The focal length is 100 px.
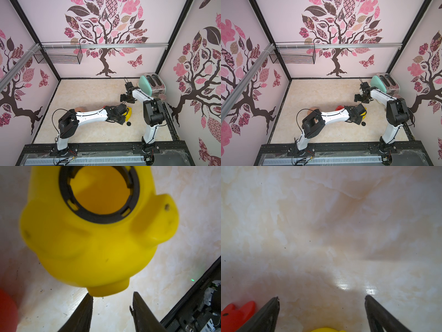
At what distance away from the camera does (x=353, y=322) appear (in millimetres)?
159

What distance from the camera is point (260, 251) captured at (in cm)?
15.0

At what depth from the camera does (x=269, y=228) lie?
139mm

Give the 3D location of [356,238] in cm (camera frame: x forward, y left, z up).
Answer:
(13.0, -3.1, 1.3)

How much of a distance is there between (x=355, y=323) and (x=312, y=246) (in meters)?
0.13

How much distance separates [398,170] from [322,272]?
5.70 inches

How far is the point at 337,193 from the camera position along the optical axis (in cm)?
11.9

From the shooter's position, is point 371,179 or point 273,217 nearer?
point 371,179

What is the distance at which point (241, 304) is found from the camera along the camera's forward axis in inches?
7.23

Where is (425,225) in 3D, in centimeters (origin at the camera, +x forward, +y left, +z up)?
(11.9, -10.3, 2.4)

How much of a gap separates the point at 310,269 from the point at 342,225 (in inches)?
2.97

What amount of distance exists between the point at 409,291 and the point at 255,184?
25.1cm

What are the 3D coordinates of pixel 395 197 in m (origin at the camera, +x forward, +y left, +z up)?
(0.115, -0.070, 0.054)

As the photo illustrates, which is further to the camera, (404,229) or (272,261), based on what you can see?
(272,261)

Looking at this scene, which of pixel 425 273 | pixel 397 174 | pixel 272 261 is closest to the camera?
pixel 397 174

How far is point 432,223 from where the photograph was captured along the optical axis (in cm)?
11.7

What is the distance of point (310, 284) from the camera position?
0.15m

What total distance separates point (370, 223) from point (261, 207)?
155 millimetres

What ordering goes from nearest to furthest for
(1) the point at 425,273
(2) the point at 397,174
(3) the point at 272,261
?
1. (2) the point at 397,174
2. (1) the point at 425,273
3. (3) the point at 272,261

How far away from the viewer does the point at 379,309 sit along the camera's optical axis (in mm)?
81

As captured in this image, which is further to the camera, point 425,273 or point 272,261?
point 272,261

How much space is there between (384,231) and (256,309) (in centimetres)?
25.8

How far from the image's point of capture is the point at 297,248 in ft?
0.47
